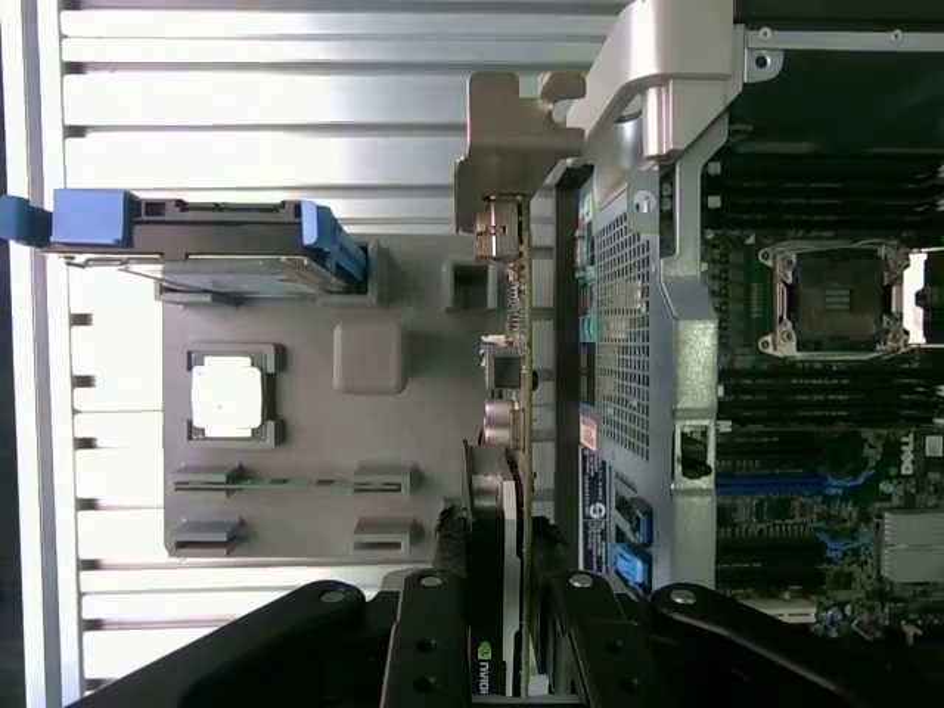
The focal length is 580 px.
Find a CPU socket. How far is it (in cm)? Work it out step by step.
Location: (837, 291)
Opposite edges: (773, 300), (903, 300)
Size in pixels = 903 − 773 = 130 px
Actual size ≈ 8.3 cm
Distance = focal length × actual size ÷ size in pixels = 580 × 8.3 ÷ 130 = 37.0 cm
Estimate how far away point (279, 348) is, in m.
0.369
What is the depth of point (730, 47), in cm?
21.1
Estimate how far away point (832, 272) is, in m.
0.365
